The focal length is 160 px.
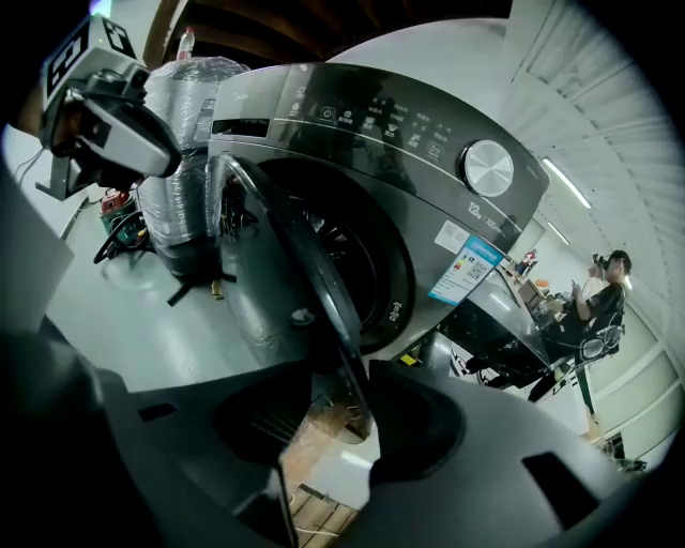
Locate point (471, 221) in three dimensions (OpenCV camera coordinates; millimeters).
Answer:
(158, -72, 160)

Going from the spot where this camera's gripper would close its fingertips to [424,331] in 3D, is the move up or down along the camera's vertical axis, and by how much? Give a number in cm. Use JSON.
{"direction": "down", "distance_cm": 4.9}

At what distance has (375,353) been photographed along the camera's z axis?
0.385 metres

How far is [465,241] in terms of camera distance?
6.93 inches

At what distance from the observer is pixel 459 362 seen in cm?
114.8

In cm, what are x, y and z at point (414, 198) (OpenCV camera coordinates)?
(8.7, -9.8, 17.2)

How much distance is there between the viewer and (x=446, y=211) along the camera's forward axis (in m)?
0.167

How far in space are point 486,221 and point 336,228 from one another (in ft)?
0.684

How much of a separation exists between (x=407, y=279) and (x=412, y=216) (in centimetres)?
9.8

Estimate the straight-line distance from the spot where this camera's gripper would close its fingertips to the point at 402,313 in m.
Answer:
0.214

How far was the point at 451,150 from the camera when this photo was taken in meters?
0.128

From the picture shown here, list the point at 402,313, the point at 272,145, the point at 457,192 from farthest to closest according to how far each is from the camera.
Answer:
the point at 402,313 → the point at 272,145 → the point at 457,192

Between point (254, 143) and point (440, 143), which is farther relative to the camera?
point (254, 143)

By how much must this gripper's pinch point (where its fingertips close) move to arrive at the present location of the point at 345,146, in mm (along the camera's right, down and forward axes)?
(11, -216, 57)

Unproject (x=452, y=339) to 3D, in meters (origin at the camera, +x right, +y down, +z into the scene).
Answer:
(0.342, 0.186, 0.429)

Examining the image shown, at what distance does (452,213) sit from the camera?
0.542 ft

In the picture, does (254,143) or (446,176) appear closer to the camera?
(446,176)

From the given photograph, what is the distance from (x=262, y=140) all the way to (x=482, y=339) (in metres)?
0.686

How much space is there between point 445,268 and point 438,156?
14.3cm

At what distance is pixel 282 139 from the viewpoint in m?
0.180

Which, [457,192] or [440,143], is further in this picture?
[457,192]

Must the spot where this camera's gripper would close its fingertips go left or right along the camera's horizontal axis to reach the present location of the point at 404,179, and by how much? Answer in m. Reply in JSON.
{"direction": "right", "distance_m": 0.079}

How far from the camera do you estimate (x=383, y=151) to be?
0.154 meters

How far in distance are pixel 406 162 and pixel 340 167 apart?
0.262 ft

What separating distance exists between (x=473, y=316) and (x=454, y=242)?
1.051 ft

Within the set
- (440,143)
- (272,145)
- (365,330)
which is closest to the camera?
(440,143)

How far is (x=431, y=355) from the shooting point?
2.651 ft
